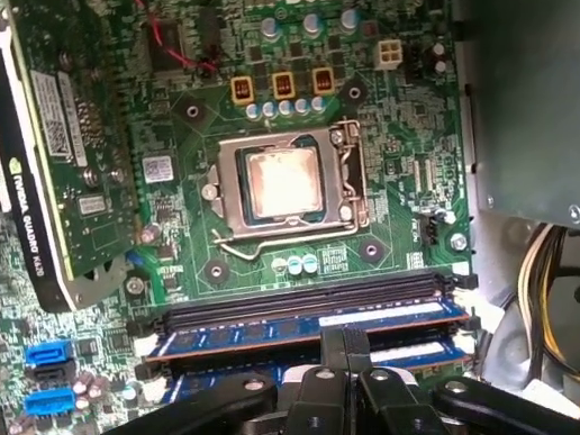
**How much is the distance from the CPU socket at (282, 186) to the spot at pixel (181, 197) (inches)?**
2 inches

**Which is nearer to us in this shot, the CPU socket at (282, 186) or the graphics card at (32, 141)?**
The graphics card

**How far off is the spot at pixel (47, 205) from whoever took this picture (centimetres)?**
14 centimetres

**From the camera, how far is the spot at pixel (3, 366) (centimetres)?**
22 centimetres

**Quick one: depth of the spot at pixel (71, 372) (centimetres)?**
22 centimetres

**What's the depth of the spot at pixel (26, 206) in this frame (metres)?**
0.14 metres

